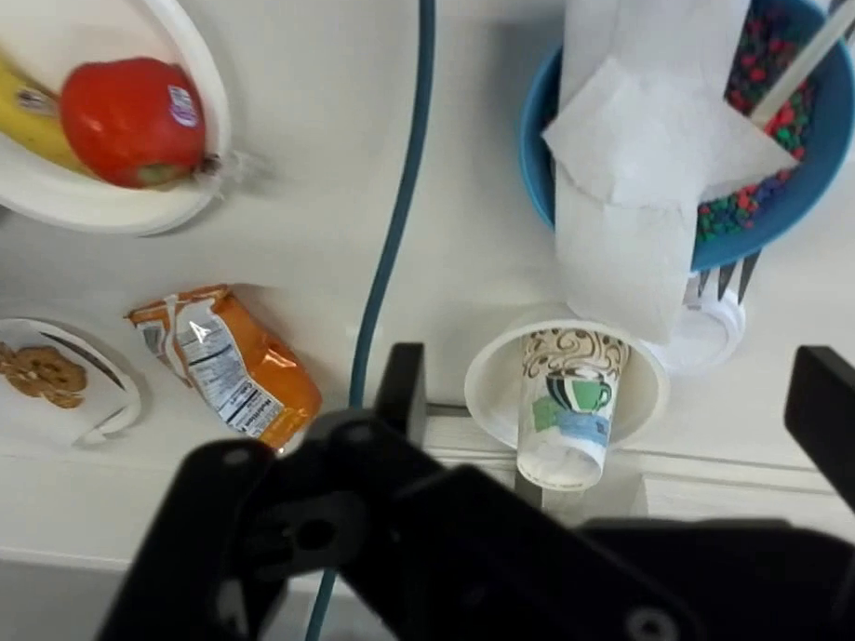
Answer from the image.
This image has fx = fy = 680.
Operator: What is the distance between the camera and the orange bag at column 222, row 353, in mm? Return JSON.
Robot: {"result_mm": 529}
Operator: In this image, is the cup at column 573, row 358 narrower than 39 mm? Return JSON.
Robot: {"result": false}
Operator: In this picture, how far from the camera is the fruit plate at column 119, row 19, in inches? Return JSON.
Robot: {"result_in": 16.3}
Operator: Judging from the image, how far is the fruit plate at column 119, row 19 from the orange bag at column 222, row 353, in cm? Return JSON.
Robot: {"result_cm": 24.1}
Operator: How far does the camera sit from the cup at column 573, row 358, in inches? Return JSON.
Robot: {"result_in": 20.1}
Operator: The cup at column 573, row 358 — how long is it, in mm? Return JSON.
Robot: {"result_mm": 122}
